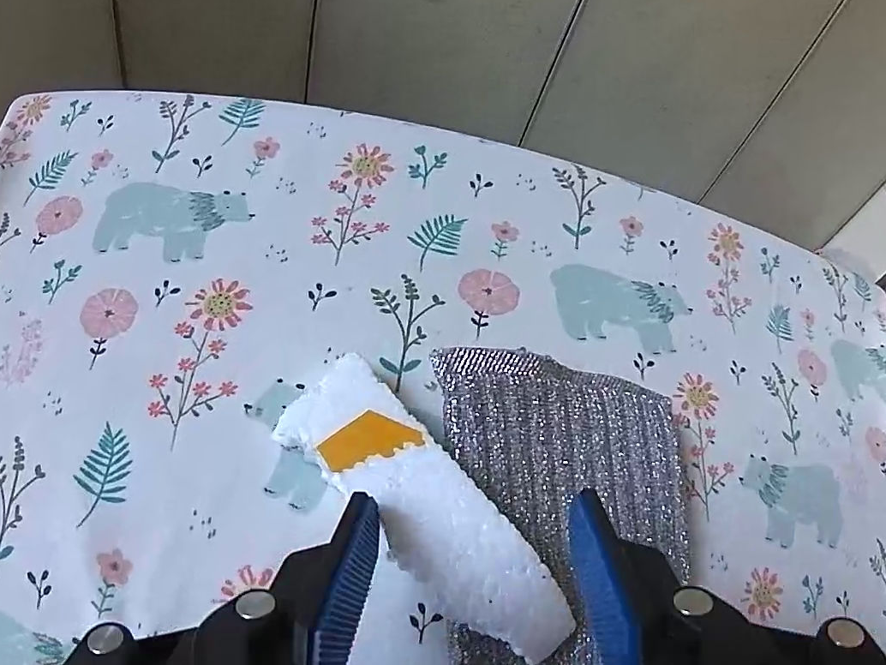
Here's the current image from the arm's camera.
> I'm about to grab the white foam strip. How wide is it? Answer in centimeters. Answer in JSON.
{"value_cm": 2.7}
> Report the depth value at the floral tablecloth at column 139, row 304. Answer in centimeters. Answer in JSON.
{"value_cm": 15.1}
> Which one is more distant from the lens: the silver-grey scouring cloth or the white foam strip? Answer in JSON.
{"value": "silver-grey scouring cloth"}
